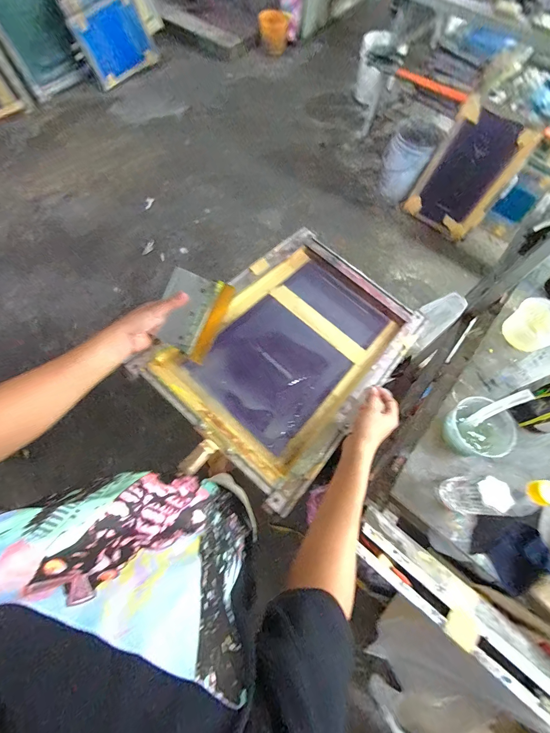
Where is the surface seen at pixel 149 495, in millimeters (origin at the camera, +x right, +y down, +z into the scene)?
(-159, 163, 385)

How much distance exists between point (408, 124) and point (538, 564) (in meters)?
2.348

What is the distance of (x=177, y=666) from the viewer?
0.629ft

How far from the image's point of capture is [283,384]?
644mm

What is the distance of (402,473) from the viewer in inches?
24.14

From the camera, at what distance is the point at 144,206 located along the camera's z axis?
2288mm

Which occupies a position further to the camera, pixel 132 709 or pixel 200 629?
pixel 200 629

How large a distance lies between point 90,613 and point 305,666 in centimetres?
18.4

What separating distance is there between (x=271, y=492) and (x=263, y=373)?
242mm

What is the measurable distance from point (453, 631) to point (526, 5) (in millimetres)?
2550

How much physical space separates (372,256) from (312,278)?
1405mm

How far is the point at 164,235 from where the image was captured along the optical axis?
6.894 ft

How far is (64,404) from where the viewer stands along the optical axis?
0.475 m

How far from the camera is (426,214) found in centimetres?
206.8

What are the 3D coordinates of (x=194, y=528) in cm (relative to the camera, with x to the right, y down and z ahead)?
(-9.7, 19.6, 36.9)

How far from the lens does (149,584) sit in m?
0.243

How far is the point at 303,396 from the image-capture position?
2.083ft

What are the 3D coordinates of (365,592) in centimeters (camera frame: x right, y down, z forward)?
(36.9, 92.0, 124.6)

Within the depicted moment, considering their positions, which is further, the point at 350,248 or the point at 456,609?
the point at 350,248

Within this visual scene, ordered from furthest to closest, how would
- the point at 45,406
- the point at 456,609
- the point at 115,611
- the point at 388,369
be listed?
the point at 388,369 → the point at 456,609 → the point at 45,406 → the point at 115,611

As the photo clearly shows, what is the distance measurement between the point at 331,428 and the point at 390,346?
249 millimetres

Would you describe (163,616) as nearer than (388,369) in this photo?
Yes

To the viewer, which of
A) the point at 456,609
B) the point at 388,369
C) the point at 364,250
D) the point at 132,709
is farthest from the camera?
the point at 364,250
